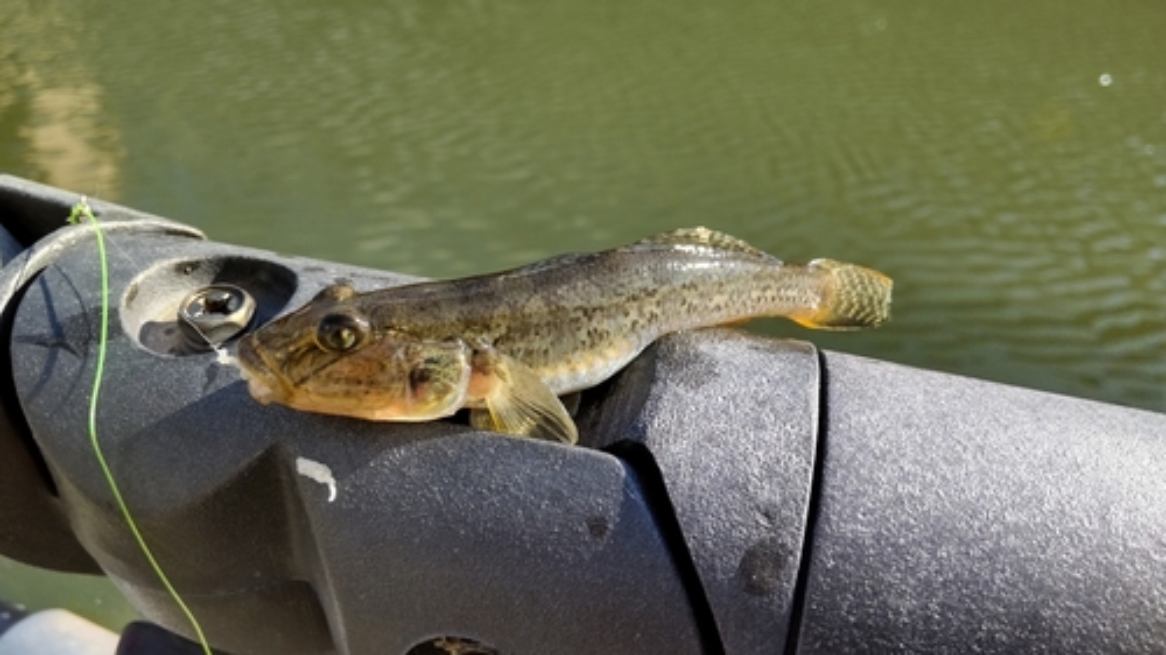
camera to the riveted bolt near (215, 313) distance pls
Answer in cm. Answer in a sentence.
From the lens, the riveted bolt near (215, 313) is about 28.8 centimeters away.
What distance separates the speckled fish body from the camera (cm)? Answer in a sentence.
The speckled fish body has a depth from the camera of 28.5 centimeters.
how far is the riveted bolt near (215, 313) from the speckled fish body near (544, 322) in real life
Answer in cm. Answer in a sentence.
A straight line from the speckled fish body near (544, 322) to the riveted bolt near (215, 313) would be 6.3 centimeters long.
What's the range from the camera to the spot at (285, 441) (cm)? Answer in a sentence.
The distance between the lens and the spot at (285, 441) is 25.9 centimeters.
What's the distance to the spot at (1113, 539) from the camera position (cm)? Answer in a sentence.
The range from the camera to the spot at (1113, 539) is 24.0 centimeters.
